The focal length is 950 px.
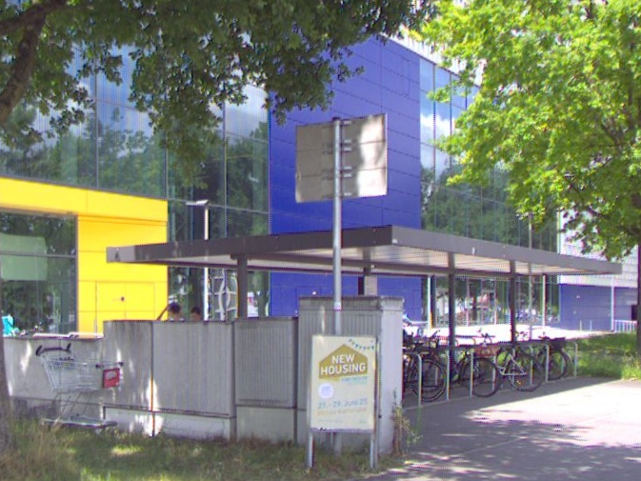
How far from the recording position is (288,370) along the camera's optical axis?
10510 mm

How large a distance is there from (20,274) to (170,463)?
48.3 metres

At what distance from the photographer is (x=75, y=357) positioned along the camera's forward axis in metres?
12.0

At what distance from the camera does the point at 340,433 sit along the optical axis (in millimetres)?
9354

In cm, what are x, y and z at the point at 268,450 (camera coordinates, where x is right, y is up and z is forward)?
(-55, -212, 988)

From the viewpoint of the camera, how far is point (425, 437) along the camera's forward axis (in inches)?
447

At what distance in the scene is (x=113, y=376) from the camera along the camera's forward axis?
1131 cm

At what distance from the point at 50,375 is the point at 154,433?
2000mm

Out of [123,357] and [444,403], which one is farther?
[444,403]

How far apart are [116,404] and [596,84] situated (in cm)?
1733

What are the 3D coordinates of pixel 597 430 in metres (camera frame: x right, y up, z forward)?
(3.44, -2.35, 12.85)

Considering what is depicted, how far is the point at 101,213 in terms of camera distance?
32.6 meters

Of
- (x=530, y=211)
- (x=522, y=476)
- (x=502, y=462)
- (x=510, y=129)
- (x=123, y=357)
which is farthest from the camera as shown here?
(x=530, y=211)

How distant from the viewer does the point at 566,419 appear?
14.4 metres

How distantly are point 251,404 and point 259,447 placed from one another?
1.83ft

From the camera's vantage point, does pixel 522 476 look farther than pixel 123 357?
No

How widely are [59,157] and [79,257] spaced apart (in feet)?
57.4

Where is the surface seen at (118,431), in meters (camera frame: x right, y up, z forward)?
(-2.46, -2.25, 11.28)

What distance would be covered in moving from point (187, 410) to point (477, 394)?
7953 millimetres

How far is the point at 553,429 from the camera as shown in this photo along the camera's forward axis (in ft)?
43.0

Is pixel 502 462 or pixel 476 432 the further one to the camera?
pixel 476 432

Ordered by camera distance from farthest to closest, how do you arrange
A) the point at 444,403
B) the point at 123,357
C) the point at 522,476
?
the point at 444,403 → the point at 123,357 → the point at 522,476

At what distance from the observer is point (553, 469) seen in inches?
373
